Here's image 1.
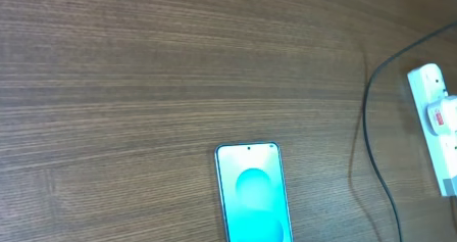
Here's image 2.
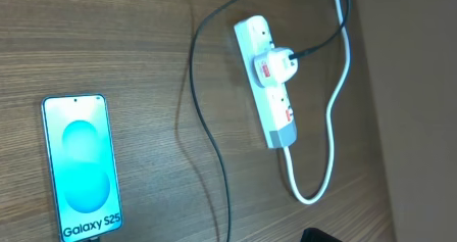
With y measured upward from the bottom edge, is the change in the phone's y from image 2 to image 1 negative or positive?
negative
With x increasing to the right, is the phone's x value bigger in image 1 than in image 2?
yes
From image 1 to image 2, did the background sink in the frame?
no
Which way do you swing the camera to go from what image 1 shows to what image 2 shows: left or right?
right
